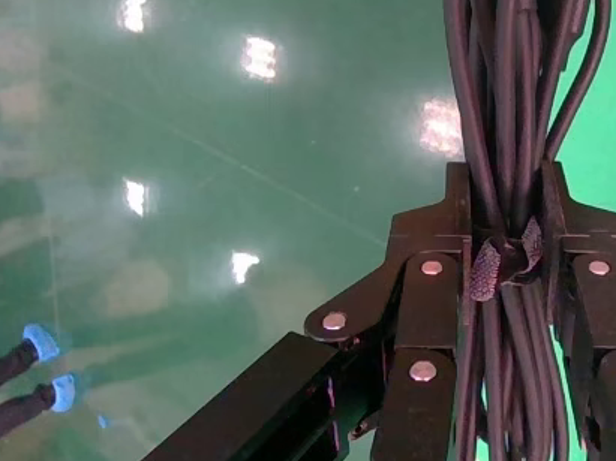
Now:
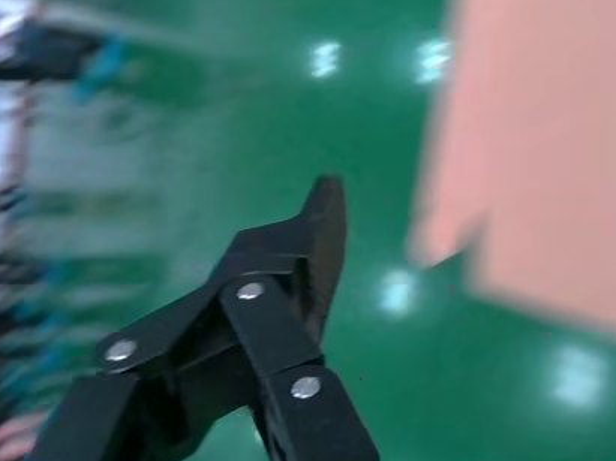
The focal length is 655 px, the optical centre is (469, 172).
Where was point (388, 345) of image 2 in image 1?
out of view
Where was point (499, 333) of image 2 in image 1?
out of view
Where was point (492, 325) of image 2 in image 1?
out of view
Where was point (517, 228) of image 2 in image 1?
out of view
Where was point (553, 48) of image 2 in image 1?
out of view
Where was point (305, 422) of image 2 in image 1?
on the gripper
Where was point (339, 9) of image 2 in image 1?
out of view
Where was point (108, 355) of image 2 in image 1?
on the gripper
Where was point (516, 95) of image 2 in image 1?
out of view
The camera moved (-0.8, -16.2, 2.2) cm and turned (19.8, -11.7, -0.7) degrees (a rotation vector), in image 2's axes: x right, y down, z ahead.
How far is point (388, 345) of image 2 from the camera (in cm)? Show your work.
Match in image 1: out of view, so can't triangulate
Depth ≈ 57.4 cm
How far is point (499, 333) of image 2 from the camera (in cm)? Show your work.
Match in image 1: out of view, so can't triangulate
Depth ≈ 47.4 cm
